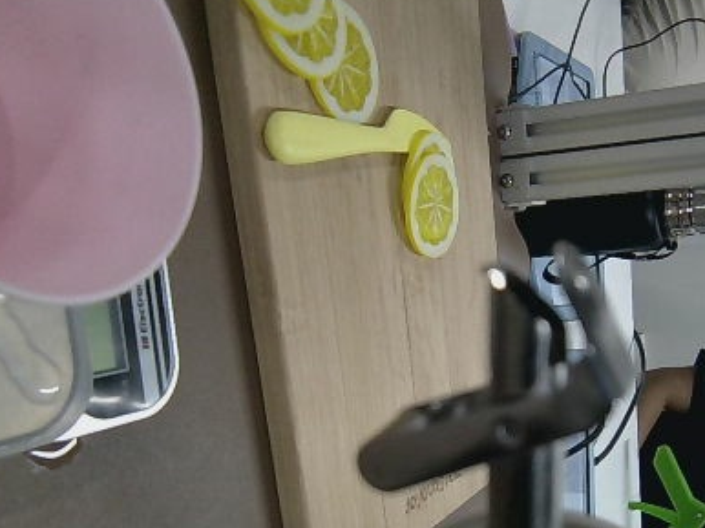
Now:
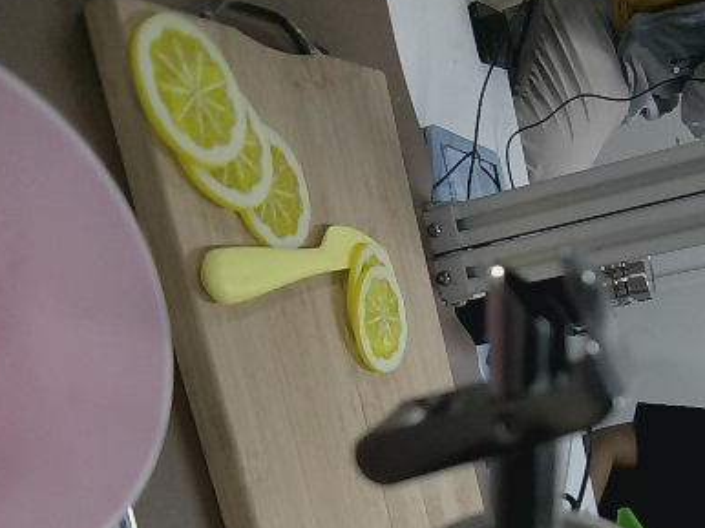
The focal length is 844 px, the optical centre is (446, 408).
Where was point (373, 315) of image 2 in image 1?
[426, 201]
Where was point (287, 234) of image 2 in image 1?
[352, 109]
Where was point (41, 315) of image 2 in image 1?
[102, 116]
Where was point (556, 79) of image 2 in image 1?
[670, 1]
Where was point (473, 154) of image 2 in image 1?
[565, 66]
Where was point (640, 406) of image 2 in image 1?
[702, 352]
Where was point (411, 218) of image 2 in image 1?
[481, 115]
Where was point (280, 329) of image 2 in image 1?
[333, 197]
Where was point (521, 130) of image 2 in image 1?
[623, 50]
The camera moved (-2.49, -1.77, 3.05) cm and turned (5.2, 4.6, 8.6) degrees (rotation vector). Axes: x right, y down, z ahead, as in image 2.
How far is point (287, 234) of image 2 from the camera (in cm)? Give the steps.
Same point in image 1: (352, 109)
Lens distortion: small
Corrected for the turn = (352, 109) rotated by (-5.2, -4.6, -8.6) degrees = (249, 211)
Shift in x = 249 - 287 = -38 px
Pixels from centre = 249 - 446 = -197 px
Depth = (focal length · move right - pixels from centre · move ahead) / shift = (844 · (-2.49) - (-197) · 3.05) / (-38) = (-2101.56 - (-600.85)) / (-38) = -1500.71 / (-38) = 39.5 cm
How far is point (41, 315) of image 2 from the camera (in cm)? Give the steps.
Same point in image 1: (102, 116)
Lens distortion: small
Corrected for the turn = (102, 116) rotated by (-5.2, -4.6, -8.6) degrees = (-5, 250)
Shift in y = 250 - 315 = -65 px
Pixels from centre = 250 - 408 = -158 px
Depth = (focal length · move down - pixels from centre · move ahead) / shift = (844 · (-1.77) - (-158) · 3.05) / (-65) = (-1493.88 - (-481.9)) / (-65) = -1011.98 / (-65) = 15.6 cm
